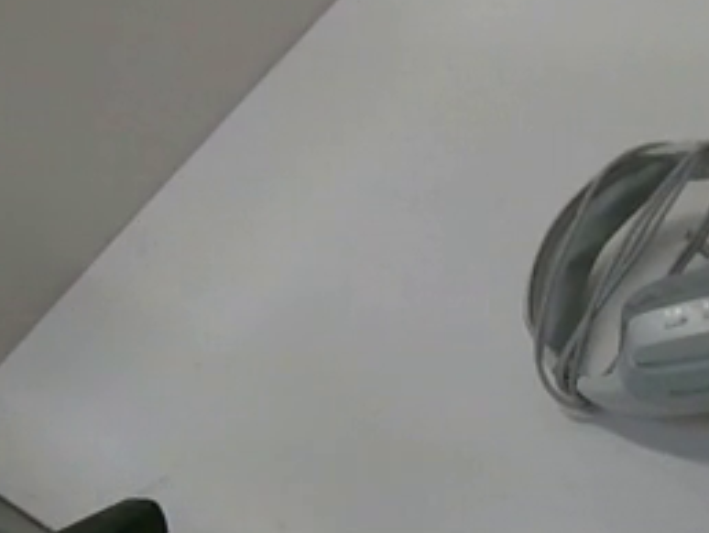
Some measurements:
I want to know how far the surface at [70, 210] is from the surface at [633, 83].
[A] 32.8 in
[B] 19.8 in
B
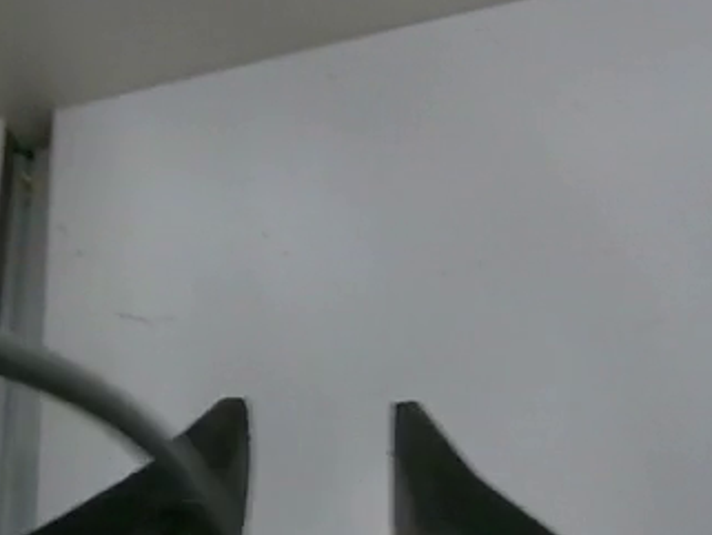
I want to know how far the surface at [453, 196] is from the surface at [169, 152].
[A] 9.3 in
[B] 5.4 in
A
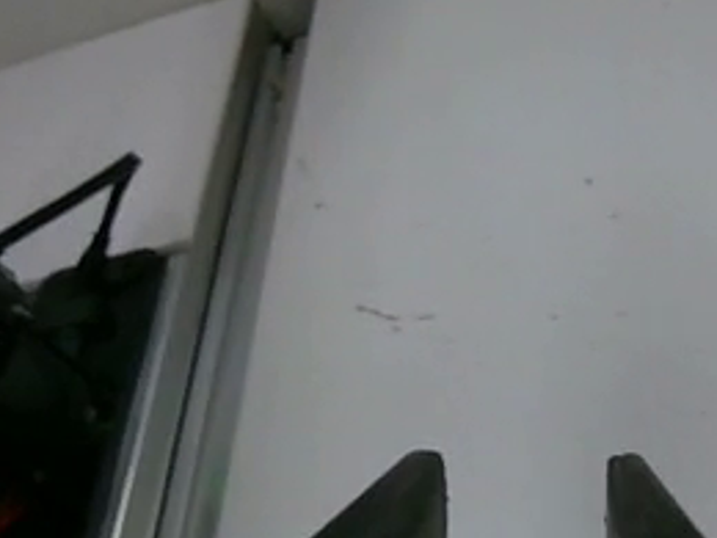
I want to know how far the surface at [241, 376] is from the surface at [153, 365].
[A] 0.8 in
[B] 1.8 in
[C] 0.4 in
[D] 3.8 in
B
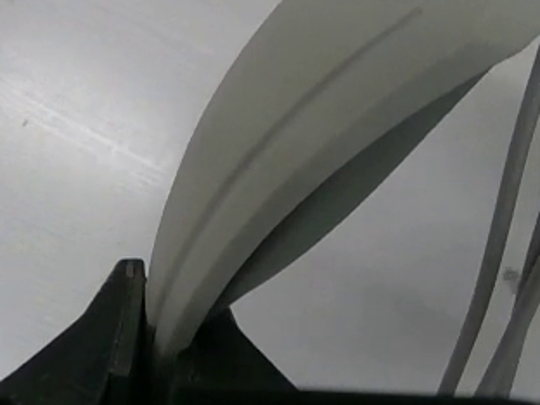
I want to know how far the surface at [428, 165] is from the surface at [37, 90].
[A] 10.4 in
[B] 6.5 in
A
